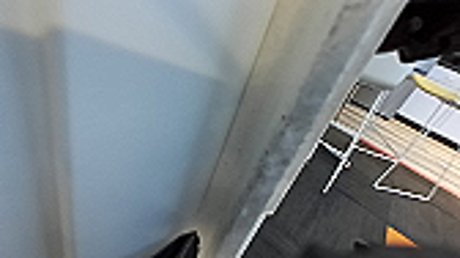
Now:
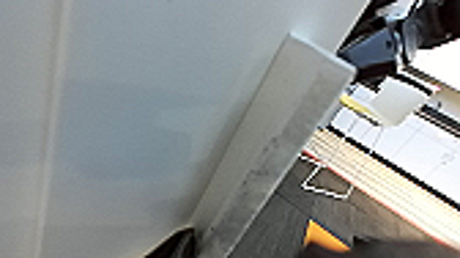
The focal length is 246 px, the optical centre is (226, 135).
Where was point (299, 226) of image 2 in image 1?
[376, 233]
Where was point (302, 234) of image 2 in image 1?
[381, 243]
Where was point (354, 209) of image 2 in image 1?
[440, 213]
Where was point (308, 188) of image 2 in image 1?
[380, 188]
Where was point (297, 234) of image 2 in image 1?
[374, 243]
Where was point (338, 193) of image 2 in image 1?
[417, 194]
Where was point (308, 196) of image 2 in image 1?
[382, 198]
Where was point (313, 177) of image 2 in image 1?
[387, 175]
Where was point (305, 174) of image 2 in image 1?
[377, 173]
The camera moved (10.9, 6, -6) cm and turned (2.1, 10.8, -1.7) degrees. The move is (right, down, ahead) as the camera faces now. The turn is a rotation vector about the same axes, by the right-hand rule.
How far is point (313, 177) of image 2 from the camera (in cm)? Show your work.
Same point in image 1: (387, 175)
Lens distortion: small
With the camera's turn undone = (387, 175) rotated by (-2.1, -10.8, 1.7) degrees = (327, 184)
Shift in x = 327 - 313 = 14 px
Pixels from centre = 327 - 226 = 101 px
Depth = (focal length * move right - pixels from centre * move ahead) / shift = (246 * 10.9 - 101 * (-6)) / 14 = (2681.4 - (-606)) / 14 = 3287.4 / 14 = 234.8 cm
